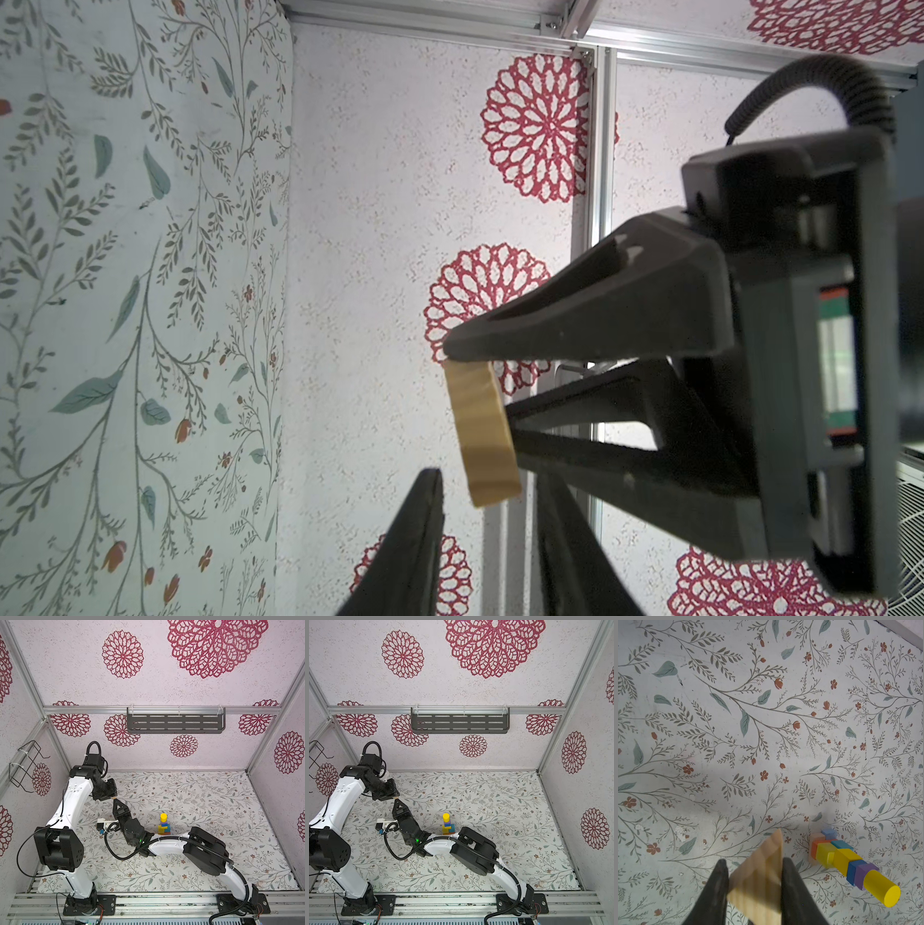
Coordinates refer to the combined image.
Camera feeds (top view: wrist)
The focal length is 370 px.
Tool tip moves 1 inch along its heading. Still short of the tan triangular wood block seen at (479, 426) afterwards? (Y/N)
N.
